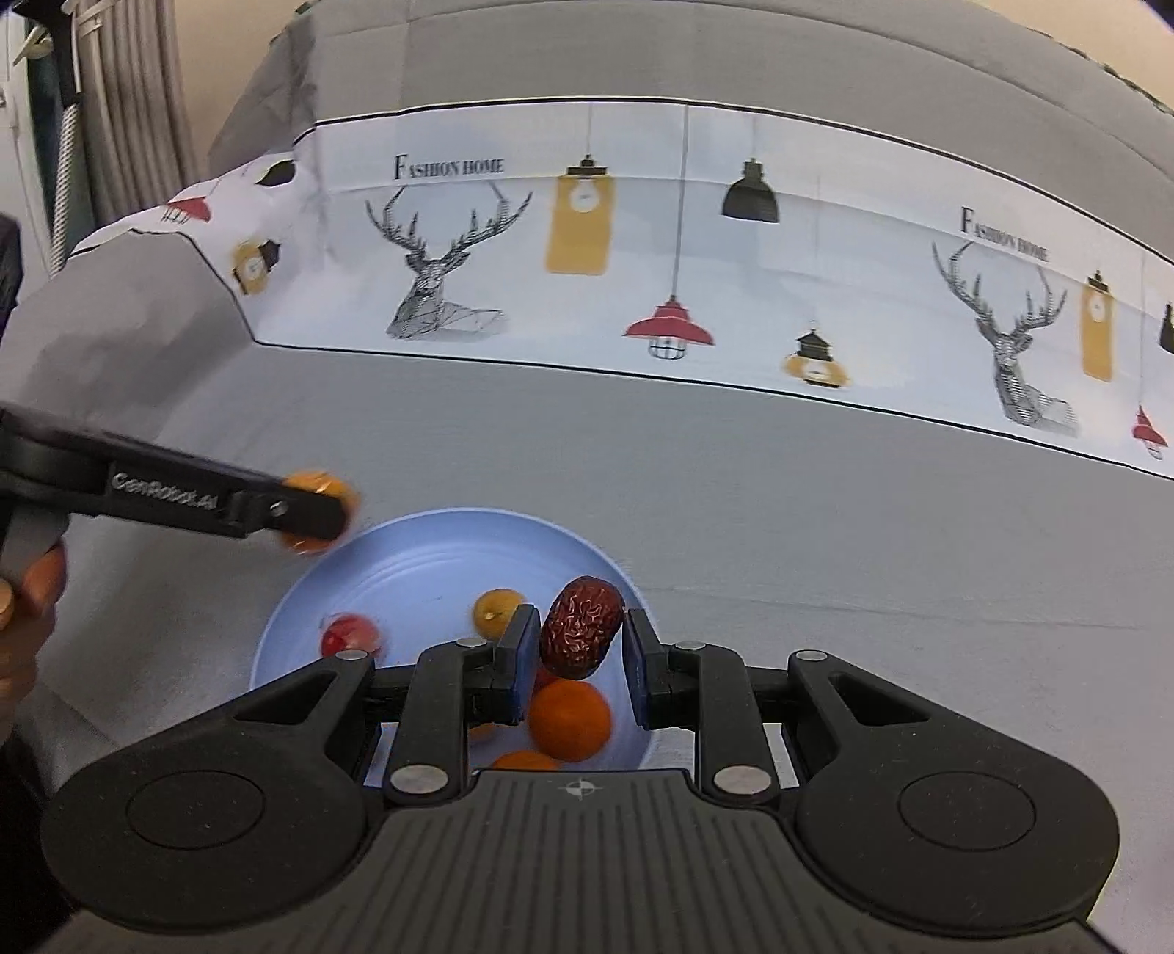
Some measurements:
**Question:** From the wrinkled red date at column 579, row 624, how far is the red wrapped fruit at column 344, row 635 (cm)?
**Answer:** Straight line: 16.2 cm.

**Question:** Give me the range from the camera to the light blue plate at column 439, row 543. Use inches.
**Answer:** The light blue plate at column 439, row 543 sits about 12.1 in away.

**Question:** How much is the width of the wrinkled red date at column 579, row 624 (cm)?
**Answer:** Around 1.8 cm, I'd say.

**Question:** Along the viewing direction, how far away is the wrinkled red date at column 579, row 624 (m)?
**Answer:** Close to 0.138 m.

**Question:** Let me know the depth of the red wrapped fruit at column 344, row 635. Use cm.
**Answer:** It's roughly 24.6 cm from the lens.

